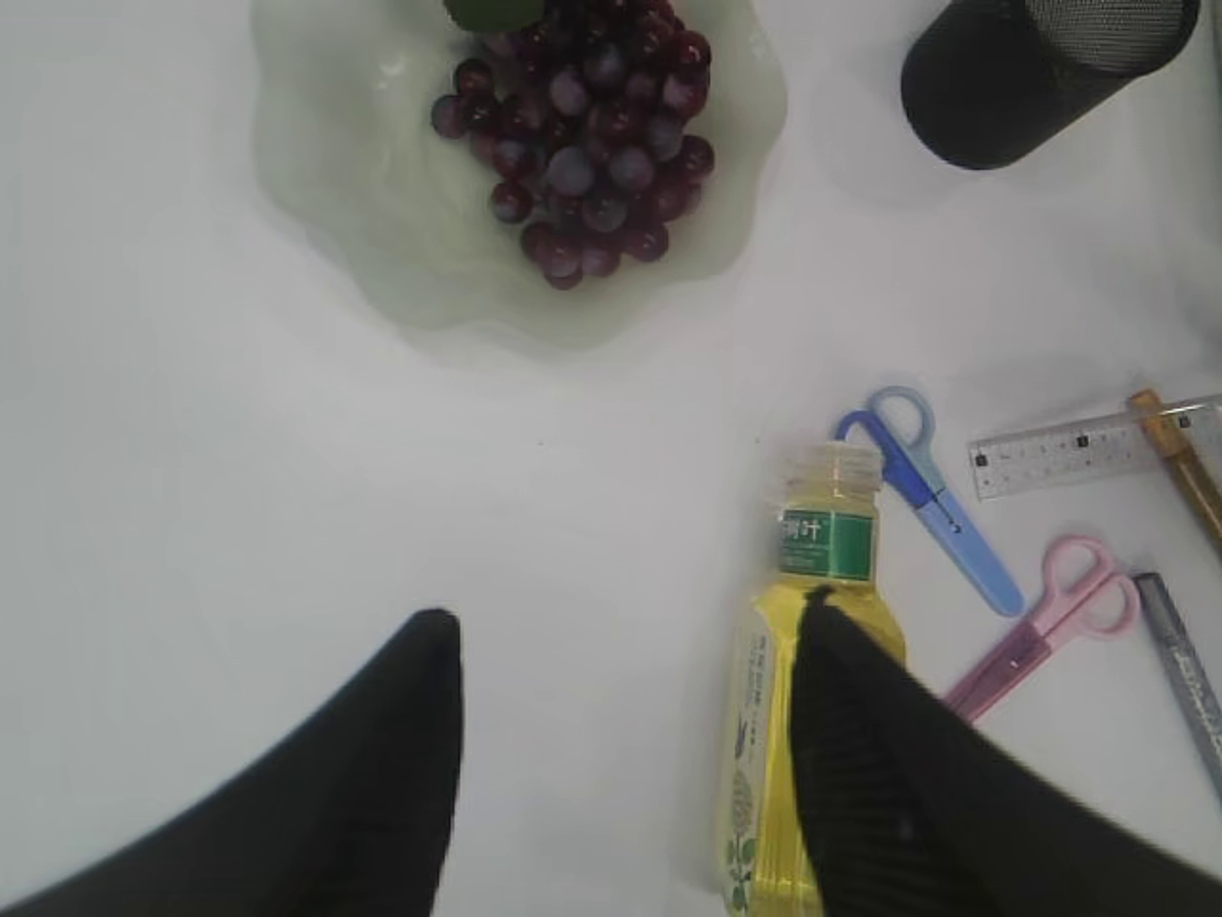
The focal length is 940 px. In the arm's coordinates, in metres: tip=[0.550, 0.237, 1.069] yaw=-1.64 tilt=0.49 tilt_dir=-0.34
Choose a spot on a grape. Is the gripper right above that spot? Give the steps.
Grape: pixel (569, 172)
Going straight down, the gripper lands at: (519, 568)
Offset right in the picture ≈ 0.013 m
Offset up in the picture ≈ 0.158 m
Picture right, in the arm's axes = (cos(yaw), sin(yaw)) = (cos(-1.64), sin(-1.64)) = (-0.069, -0.998)
Picture up, in the arm's axes = (-sin(yaw), cos(yaw)) = (0.998, -0.069)
Move = offset right · picture right + offset up · picture up = 0.013 · (-0.069, -0.998) + 0.158 · (0.998, -0.069) = (0.157, -0.024) m
New position = tip + move = (0.550, 0.237) + (0.157, -0.024) = (0.707, 0.213) m
Distance to move = √(0.157² + (-0.024)²) = 0.159 m
Lined up (within 0.02 m)? 0.159 ≥ 0.02, so no
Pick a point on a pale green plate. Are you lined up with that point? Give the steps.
Pale green plate: pixel (350, 157)
Going straight down, the gripper lands at: (519, 568)
Offset right in the picture ≈ -0.078 m
Offset up in the picture ≈ 0.177 m
Picture right, in the arm's axes = (cos(yaw), sin(yaw)) = (cos(-1.64), sin(-1.64)) = (-0.069, -0.998)
Picture up, in the arm's axes = (-sin(yaw), cos(yaw)) = (0.998, -0.069)
Move = offset right · picture right + offset up · picture up = -0.078 · (-0.069, -0.998) + 0.177 · (0.998, -0.069) = (0.182, 0.066) m
New position = tip + move = (0.550, 0.237) + (0.182, 0.066) = (0.732, 0.303) m
Distance to move = √(0.182² + 0.066²) = 0.194 m
Lined up (within 0.02 m)? 0.194 ≥ 0.02, so no
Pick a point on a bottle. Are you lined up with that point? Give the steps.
Bottle: pixel (829, 516)
Going straight down, the gripper lands at: (519, 568)
Offset right in the picture ≈ 0.128 m
Offset up in the picture ≈ 0.025 m
Picture right, in the arm's axes = (cos(yaw), sin(yaw)) = (cos(-1.64), sin(-1.64)) = (-0.069, -0.998)
Picture up, in the arm's axes = (-sin(yaw), cos(yaw)) = (0.998, -0.069)
Move = offset right · picture right + offset up · picture up = 0.128 · (-0.069, -0.998) + 0.025 · (0.998, -0.069) = (0.016, -0.129) m
New position = tip + move = (0.550, 0.237) + (0.016, -0.129) = (0.566, 0.108) m
Distance to move = √(0.016² + (-0.129)²) = 0.130 m
Lined up (within 0.02 m)? 0.130 ≥ 0.02, so no
